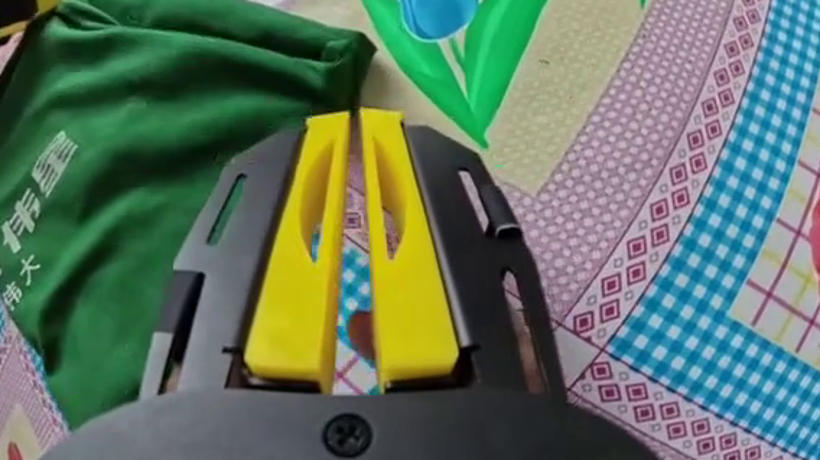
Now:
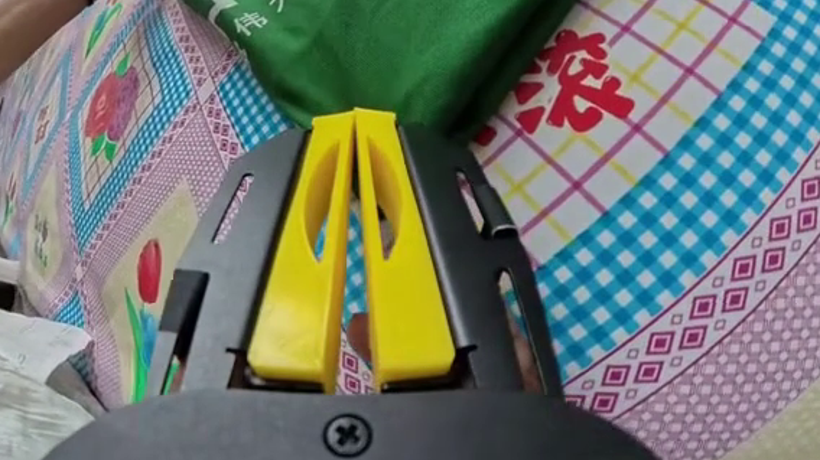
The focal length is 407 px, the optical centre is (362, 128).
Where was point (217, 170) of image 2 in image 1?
[44, 396]
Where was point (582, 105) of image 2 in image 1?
hidden
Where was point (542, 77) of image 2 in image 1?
hidden
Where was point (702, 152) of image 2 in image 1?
hidden
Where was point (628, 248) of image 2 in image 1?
out of view
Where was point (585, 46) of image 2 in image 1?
hidden
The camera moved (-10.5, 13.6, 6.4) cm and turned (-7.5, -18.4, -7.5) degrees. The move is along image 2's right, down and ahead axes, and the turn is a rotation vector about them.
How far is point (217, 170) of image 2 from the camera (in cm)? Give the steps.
Match in image 1: (44, 396)
Lens distortion: too large to triangulate
Depth ≈ 29.4 cm
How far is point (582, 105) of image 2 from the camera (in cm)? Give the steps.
Match in image 1: hidden, so can't triangulate
Depth ≈ 16.2 cm
